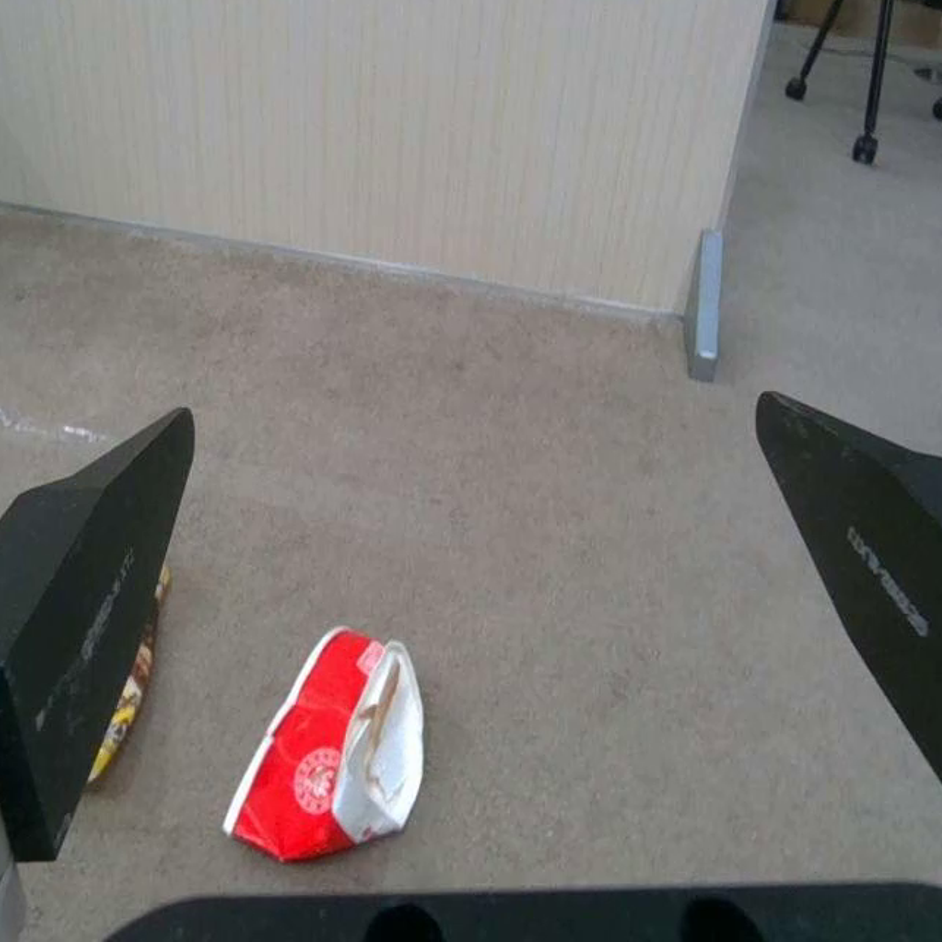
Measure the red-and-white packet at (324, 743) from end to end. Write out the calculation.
Physical size: about 11.2 cm
Opposite edges: (273, 719), (418, 789)
Size in pixels = sqrt((418 - 273)^2 + (789 - 719)^2) = 161 px
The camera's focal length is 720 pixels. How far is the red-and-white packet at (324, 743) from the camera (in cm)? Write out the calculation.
Depth = focal length * physical size / size in pixels = 720 * 11.2 / 161 = 50.1 cm
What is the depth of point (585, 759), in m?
0.546
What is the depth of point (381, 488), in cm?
74.5
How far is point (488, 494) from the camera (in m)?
0.754
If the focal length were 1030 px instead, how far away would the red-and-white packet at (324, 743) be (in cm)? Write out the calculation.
Depth = focal length * physical size / size in pixels = 1030 * 11.2 / 161 = 71.7 cm
